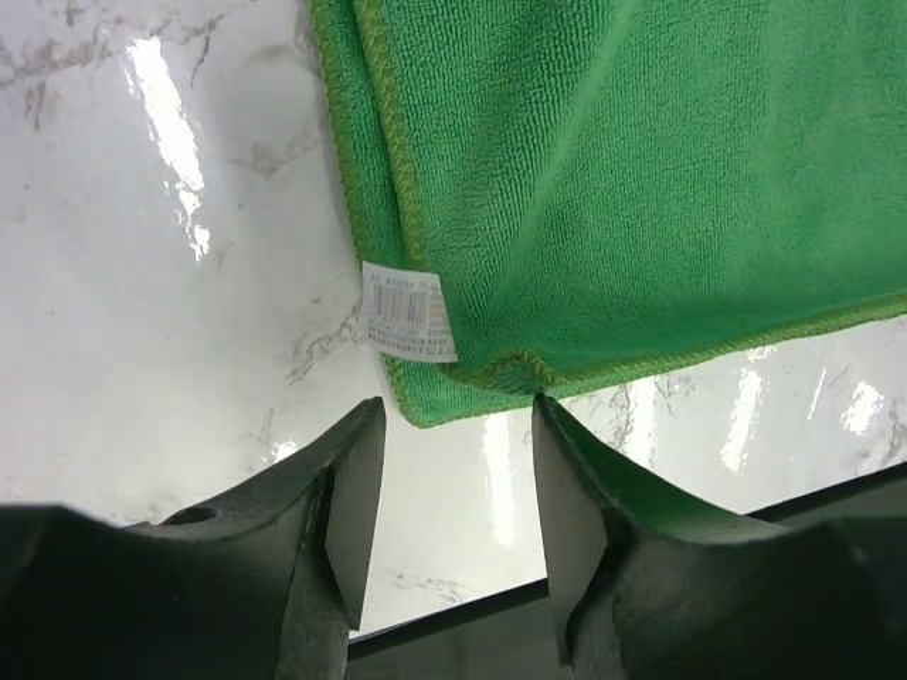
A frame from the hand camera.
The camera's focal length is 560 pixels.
### To grasp the small white label, what opening width is needed in cm? Roughly is fine. Answer in JSON.
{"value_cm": 2}

### Looking at this photo, what's the depth of the green towel in cm? Roughly is fine. Answer in JSON.
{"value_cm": 17}

